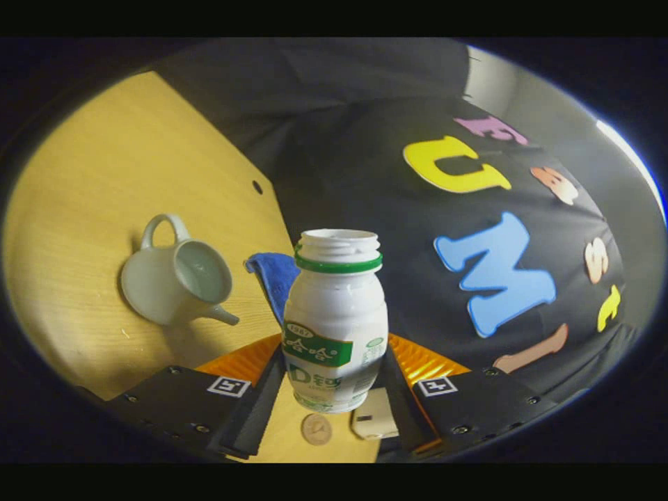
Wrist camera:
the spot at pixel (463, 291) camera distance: 48 centimetres
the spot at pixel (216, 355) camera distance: 17 centimetres
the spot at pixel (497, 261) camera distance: 48 centimetres
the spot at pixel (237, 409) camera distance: 5 centimetres
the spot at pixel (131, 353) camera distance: 9 centimetres
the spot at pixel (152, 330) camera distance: 13 centimetres
